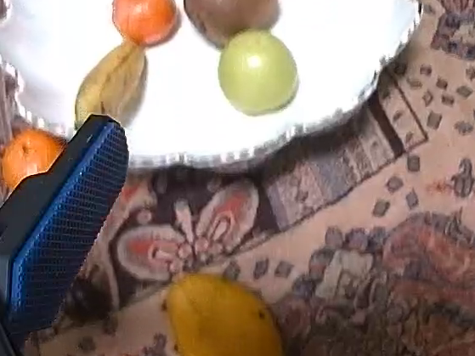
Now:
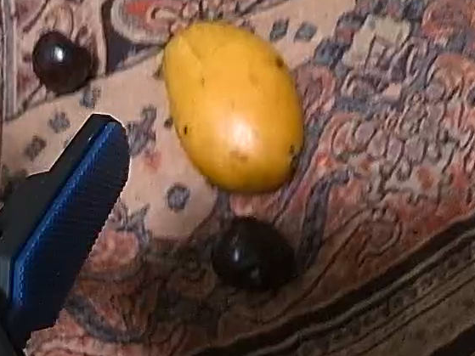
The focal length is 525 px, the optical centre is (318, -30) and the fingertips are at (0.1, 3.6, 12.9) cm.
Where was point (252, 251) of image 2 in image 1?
out of view
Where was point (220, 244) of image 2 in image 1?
out of view
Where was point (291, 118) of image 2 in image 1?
[274, 344]
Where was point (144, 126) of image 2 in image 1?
[158, 350]
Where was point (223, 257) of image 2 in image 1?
out of view
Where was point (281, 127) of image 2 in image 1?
[267, 351]
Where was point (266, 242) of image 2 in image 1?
out of view
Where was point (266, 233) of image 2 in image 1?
out of view
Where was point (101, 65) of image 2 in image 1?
[115, 299]
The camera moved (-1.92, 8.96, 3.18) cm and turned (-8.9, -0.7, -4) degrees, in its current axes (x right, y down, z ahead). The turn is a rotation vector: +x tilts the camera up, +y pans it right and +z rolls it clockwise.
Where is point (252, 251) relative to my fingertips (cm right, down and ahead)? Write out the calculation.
In image 1: out of view, so can't triangulate
Depth ≈ 15.9 cm
Right of the camera ≈ -2.2 cm
Down from the camera ≈ 9.6 cm
Offset = (right, down, depth) - fingertips = (-2.2, 9.6, 15.9) - (0.1, 3.6, 12.9) = (-2.3, 6.0, 3.0) cm
Between the fingers? no
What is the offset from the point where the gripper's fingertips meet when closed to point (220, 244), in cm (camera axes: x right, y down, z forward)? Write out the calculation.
In image 1: out of view, so can't triangulate
Depth ≈ 16.2 cm
Right of the camera ≈ -3.4 cm
Down from the camera ≈ 9.5 cm
Offset = (right, down, depth) - fingertips = (-3.4, 9.5, 16.2) - (0.1, 3.6, 12.9) = (-3.5, 5.9, 3.3) cm
Between the fingers? no
